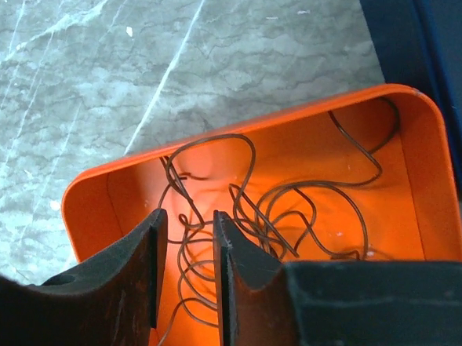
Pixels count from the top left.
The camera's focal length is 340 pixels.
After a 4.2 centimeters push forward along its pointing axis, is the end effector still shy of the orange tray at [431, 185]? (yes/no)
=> no
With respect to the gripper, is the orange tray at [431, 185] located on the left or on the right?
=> I'm going with right.
